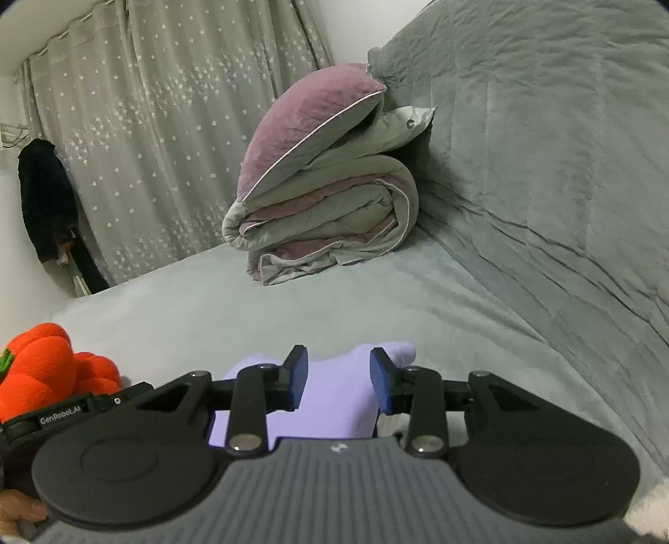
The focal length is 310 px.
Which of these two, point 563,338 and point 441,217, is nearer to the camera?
point 563,338

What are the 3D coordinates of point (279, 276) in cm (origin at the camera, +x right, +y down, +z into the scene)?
(-15.0, -0.8, 79.8)

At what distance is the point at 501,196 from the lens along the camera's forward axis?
0.481 m

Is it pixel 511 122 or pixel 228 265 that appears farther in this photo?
pixel 228 265

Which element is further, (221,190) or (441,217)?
(221,190)

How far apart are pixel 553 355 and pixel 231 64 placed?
2263 millimetres

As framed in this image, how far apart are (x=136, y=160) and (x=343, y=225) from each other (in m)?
1.951

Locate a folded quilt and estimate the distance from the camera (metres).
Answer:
(326, 209), 0.735 metres

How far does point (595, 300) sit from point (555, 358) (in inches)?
3.62

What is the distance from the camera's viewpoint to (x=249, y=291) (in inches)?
32.07

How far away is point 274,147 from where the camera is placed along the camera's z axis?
605mm

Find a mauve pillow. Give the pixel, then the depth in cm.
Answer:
[305,121], 56.0 cm

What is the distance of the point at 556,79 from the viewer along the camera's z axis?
27.9cm

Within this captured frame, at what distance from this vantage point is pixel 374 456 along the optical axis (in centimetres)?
5.4

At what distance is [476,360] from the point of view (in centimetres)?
36.1

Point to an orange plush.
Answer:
(46, 368)

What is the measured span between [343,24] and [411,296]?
1716 millimetres

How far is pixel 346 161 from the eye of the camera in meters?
0.689

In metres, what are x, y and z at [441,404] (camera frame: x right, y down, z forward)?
(0.026, 0.032, 0.071)

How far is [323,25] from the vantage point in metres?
1.594
